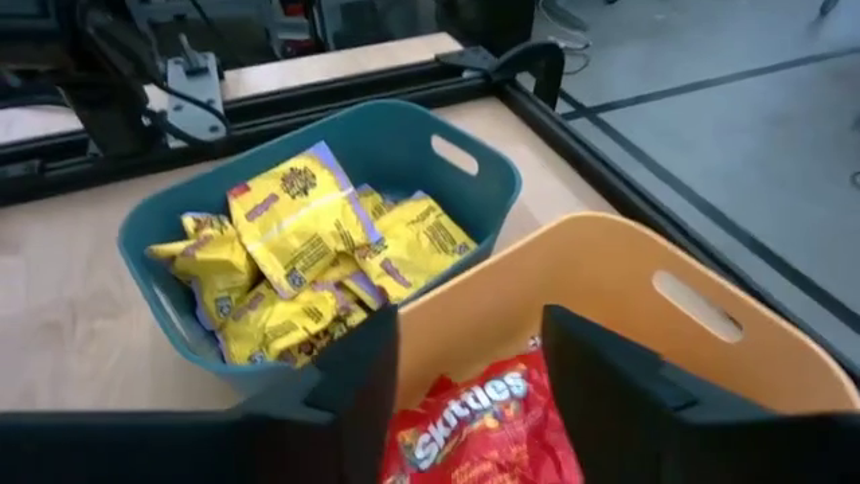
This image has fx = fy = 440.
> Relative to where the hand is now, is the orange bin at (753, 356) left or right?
Pretty sure it's right.
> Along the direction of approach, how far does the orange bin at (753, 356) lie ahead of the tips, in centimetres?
Approximately 7.3 cm.
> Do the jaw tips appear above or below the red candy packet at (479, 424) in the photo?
The jaw tips appear above the red candy packet at (479, 424) in the photo.
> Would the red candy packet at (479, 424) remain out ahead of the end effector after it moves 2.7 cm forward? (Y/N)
Y
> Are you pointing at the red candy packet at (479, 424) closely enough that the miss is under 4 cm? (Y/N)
N
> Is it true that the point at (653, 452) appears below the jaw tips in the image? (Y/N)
Y.
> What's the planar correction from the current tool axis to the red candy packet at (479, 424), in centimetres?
It's 0.9 cm to the right and 7.9 cm down.
